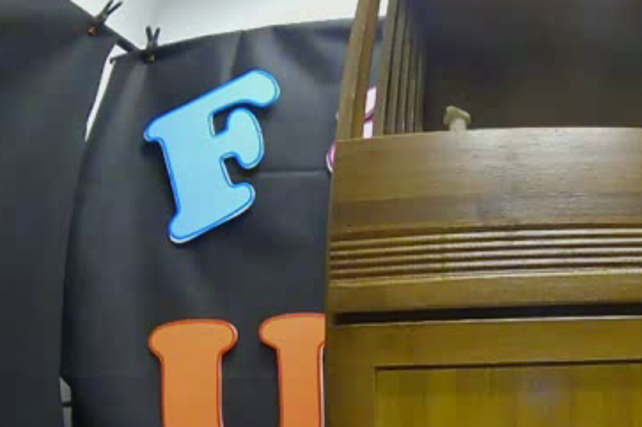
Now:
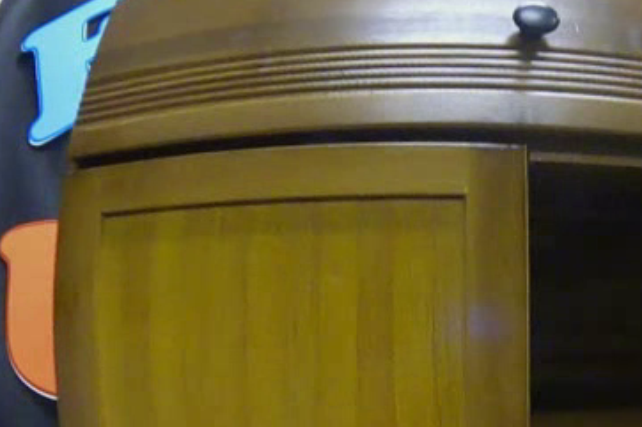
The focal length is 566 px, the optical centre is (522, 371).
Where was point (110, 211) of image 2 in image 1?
[383, 366]
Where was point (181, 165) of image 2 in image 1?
[448, 330]
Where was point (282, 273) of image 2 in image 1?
[547, 423]
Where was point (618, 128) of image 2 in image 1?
out of view
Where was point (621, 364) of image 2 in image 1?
out of view
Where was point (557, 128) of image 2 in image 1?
out of view
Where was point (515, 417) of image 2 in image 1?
out of view
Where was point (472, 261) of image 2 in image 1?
out of view
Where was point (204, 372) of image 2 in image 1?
out of view
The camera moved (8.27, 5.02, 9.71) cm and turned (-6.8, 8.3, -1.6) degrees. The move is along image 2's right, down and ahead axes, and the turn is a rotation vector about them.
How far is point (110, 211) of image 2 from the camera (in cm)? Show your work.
In image 1: (383, 366)
Lens distortion: too large to triangulate
Depth by eye ≈ 23.4 cm
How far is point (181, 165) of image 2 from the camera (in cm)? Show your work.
In image 1: (448, 330)
Lens distortion: too large to triangulate
Depth by eye ≈ 24.0 cm
